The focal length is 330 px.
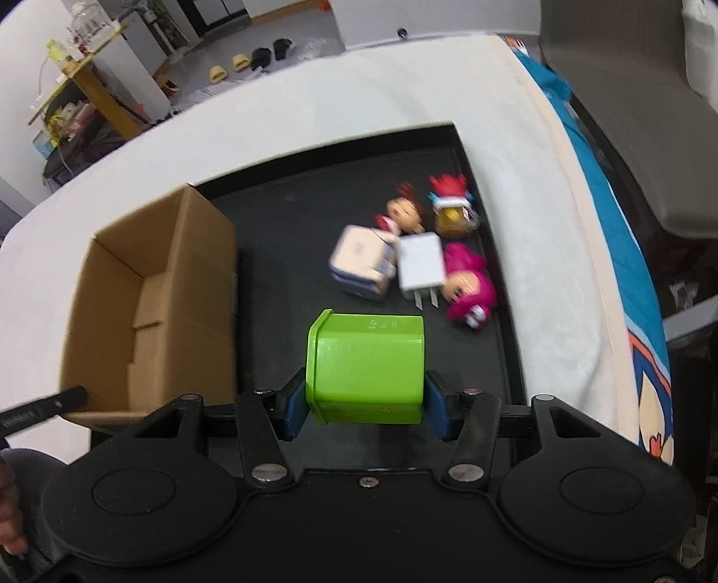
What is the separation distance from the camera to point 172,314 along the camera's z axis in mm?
190

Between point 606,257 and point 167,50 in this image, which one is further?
point 167,50

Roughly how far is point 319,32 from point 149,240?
1.80 metres

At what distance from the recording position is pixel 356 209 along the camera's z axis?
0.32 metres

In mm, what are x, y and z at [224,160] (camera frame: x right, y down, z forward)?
(-206, -191, 410)

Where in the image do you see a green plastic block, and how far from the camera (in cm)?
[365,366], 11.9 cm

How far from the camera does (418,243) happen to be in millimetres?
269

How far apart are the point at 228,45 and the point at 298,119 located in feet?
7.13

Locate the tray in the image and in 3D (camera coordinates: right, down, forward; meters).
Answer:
[278, 269], at (-0.088, -0.027, 0.310)

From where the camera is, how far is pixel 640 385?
18.9cm

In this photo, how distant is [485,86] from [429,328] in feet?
1.07

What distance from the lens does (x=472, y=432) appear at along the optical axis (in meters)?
0.07

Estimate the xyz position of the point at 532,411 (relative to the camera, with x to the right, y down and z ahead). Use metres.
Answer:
(0.046, 0.032, 0.084)

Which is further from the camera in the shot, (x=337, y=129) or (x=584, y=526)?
(x=337, y=129)

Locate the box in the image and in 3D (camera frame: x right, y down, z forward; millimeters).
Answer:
(147, 304), at (-241, 8, 304)

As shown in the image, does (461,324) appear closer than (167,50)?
Yes

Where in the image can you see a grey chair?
(628,89)

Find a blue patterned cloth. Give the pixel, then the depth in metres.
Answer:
(628, 278), 0.228 metres

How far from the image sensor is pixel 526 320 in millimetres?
238

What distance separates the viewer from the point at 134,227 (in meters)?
0.26

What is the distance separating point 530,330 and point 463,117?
0.835 ft

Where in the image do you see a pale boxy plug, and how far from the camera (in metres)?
[420,262], 0.262 metres

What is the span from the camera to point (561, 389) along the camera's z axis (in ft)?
0.69
